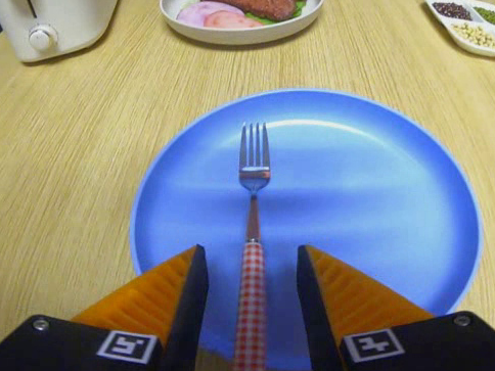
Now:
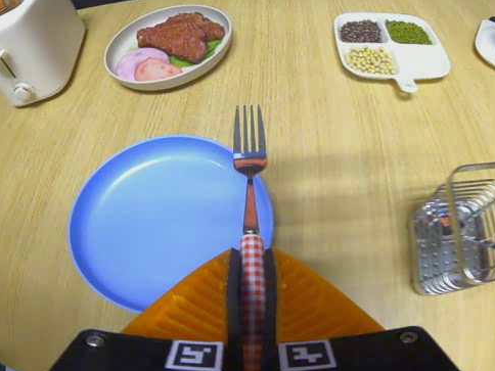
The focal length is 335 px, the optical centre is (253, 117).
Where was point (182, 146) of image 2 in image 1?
[304, 106]
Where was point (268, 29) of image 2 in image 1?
[352, 0]
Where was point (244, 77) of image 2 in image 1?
[346, 41]
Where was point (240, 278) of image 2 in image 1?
on the gripper
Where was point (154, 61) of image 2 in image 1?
[229, 15]
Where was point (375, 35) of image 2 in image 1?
[467, 16]
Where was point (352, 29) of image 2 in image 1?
[444, 8]
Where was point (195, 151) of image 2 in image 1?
[323, 114]
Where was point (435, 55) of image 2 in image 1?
out of view
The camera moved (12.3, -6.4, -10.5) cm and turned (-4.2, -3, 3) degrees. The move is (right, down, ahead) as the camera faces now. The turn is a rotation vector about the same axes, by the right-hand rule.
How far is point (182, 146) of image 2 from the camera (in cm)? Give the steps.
In image 1: (304, 106)
Lens distortion: small
Corrected for the turn = (304, 106) rotated by (4.2, 3, -3) degrees = (321, 78)
Disparity in x = 321 − 182 = 139 px
Pixels from centre = 321 − 253 = 68 px
Depth = (focal length × move right − pixels from centre × move ahead) ÷ disparity = (335 × 12.3 − 68 × (-10.5)) ÷ 139 = (4120.5 − (-714)) ÷ 139 = 4834.5 ÷ 139 = 34.8 cm
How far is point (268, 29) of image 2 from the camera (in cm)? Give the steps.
In image 1: (352, 0)
Lens distortion: too large to triangulate
Depth ≈ 50.5 cm
